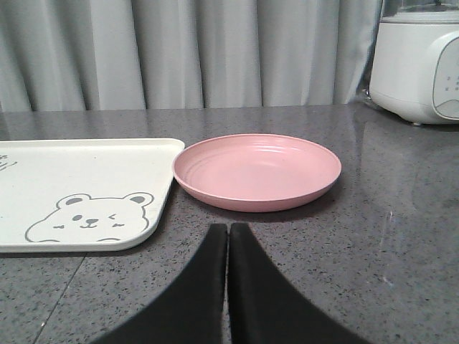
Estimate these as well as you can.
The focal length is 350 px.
Pushed sideways the short way to the frame's border, which border does the tray at (x=77, y=195) hit, right or left? left
Is the tray at (x=77, y=195) closer to the right or left edge of the photo? left
